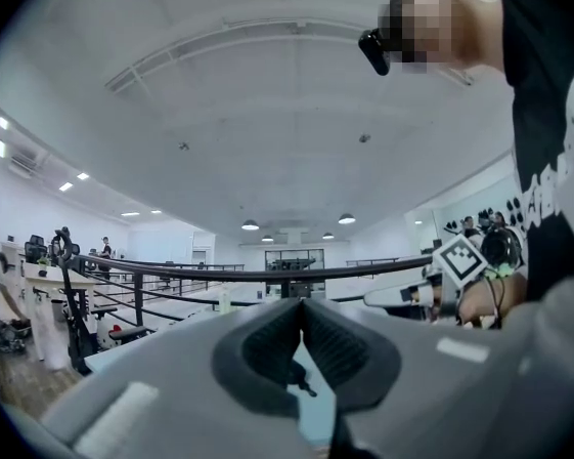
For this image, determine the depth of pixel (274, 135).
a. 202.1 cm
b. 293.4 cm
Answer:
b.
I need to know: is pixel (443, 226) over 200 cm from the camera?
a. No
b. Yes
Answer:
b.
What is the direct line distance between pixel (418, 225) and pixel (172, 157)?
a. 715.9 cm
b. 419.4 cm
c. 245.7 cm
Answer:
a.
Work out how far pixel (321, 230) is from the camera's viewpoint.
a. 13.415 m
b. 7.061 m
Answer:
b.
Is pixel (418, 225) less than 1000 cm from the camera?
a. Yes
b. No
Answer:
a.
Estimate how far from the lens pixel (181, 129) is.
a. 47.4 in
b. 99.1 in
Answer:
b.
